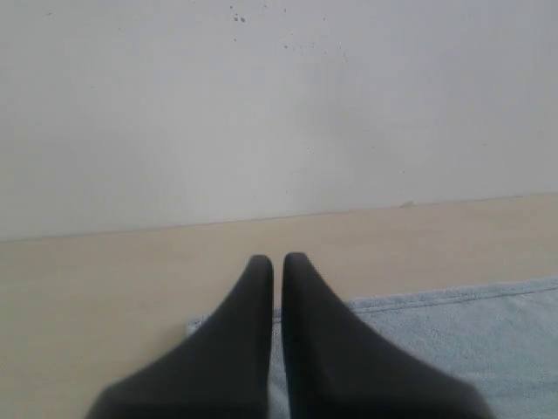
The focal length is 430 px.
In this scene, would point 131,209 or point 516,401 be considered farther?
point 131,209

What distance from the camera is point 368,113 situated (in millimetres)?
697

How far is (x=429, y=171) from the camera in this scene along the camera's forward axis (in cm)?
75.7

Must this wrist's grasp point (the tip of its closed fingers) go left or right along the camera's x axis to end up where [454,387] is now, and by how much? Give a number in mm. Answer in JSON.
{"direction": "right", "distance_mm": 21}

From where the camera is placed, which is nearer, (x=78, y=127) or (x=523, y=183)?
(x=78, y=127)

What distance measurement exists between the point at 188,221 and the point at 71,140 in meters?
0.216

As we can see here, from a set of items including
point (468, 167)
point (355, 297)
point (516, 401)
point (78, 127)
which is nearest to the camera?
point (516, 401)

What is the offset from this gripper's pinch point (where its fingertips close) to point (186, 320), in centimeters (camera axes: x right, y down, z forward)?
(-10.8, 12.0, 38.2)

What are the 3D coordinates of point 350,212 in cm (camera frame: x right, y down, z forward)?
(13.1, 3.9, 76.1)

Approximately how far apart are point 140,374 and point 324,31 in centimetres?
63.8

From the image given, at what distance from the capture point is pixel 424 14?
64.2 cm

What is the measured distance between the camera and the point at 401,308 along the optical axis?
1.670 feet

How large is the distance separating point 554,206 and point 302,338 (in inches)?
33.06

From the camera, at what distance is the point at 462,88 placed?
69.8 centimetres

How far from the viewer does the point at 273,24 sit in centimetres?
62.3

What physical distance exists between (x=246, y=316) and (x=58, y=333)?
0.495 m

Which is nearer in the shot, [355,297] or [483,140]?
[355,297]

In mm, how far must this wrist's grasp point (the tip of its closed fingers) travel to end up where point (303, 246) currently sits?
539

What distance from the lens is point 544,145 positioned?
0.765 metres

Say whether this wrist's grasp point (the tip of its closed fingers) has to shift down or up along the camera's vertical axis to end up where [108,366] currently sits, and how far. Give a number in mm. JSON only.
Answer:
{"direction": "down", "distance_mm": 148}

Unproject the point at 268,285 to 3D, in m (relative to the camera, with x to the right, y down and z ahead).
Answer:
(-0.002, 0.021, 0.097)

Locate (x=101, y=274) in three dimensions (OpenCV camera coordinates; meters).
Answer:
(-0.243, 0.116, 0.598)

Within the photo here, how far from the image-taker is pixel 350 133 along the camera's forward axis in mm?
707

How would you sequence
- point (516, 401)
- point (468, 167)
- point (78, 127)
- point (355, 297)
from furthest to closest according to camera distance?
point (468, 167) > point (78, 127) > point (355, 297) > point (516, 401)

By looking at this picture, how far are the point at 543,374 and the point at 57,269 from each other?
1.991ft

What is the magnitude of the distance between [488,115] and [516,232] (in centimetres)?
19.8

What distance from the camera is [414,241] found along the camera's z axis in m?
0.661
